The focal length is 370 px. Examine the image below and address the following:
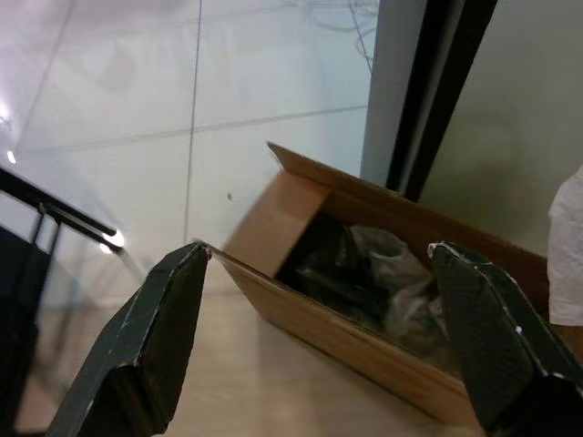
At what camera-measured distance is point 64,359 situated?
74.4cm

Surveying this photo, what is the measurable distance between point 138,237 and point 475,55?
2.539ft

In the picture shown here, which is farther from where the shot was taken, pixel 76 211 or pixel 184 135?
pixel 184 135

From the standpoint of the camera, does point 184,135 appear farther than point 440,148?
Yes

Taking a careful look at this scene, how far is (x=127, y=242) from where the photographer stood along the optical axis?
85.5 cm

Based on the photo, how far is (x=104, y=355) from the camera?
0.216 ft

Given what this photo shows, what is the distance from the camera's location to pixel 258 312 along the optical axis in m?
0.77

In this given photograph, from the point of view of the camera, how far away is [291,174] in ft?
1.81

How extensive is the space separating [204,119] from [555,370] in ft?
3.54

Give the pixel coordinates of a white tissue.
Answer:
[567, 254]

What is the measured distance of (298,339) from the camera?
2.486 feet

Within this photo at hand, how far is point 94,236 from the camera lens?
2.577ft

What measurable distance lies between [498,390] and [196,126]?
3.474ft

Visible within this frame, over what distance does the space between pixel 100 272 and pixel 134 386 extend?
0.87m

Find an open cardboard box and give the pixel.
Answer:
(365, 300)

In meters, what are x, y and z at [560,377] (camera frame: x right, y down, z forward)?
(0.044, 0.027, 0.062)

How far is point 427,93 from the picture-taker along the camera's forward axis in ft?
1.21

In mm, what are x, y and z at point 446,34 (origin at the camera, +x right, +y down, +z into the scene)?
(125, -150, 305)

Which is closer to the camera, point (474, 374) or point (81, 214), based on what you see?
point (474, 374)
